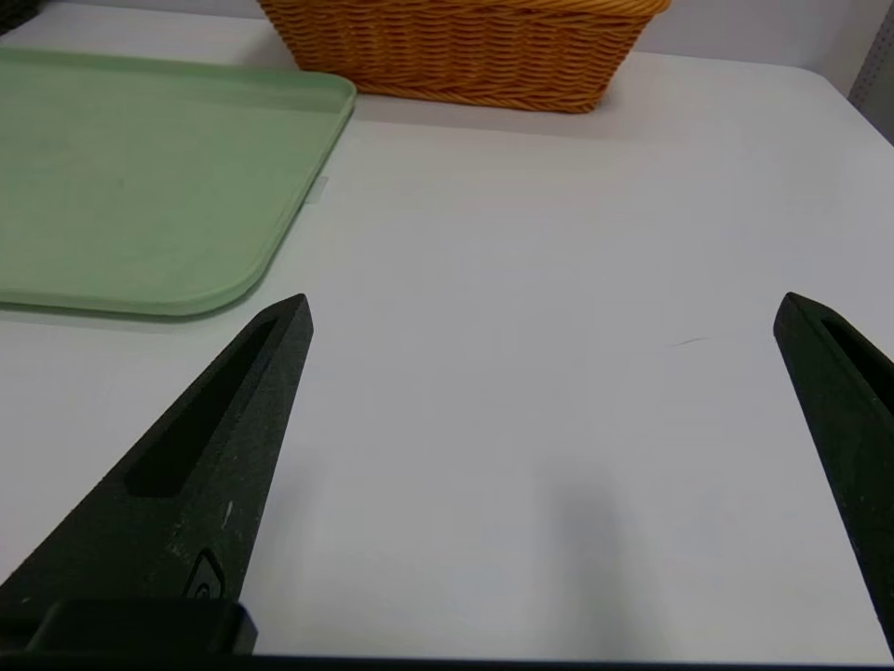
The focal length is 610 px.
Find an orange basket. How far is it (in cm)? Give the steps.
Position in the image: (527, 54)
Opposite edges: (294, 56), (625, 56)
Span in the image = 625 - 294 = 331 px
True span ≈ 23.5 cm
Depth = focal length × true span / span in the image = 610 × 23.5 / 331 = 43.3 cm
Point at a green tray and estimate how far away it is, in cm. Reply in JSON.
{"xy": [101, 175], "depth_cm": 33.8}
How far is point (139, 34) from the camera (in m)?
0.51
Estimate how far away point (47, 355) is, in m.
0.24
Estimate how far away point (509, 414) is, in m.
0.23
